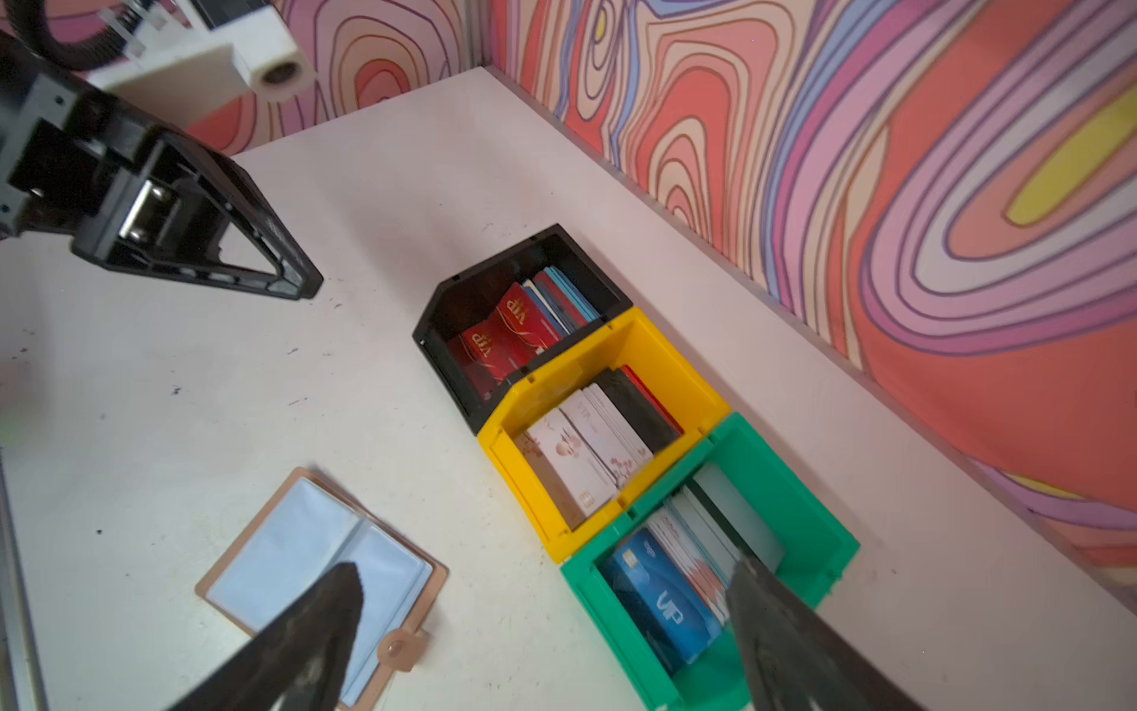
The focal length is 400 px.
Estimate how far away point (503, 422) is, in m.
0.339
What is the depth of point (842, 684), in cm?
6.1
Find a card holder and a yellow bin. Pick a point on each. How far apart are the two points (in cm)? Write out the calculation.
Card holder: at (341, 527), depth ≈ 33.3 cm
Yellow bin: at (629, 342), depth ≈ 39.3 cm
Offset in the image plane ≈ 29.2 cm
Depth offset = 39.3 − 33.3 = 6.0 cm
Total distance = √(offset in the image plane² + depth offset²) = √(29.2² + 6.0²) = 29.8 cm
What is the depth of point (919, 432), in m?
0.449
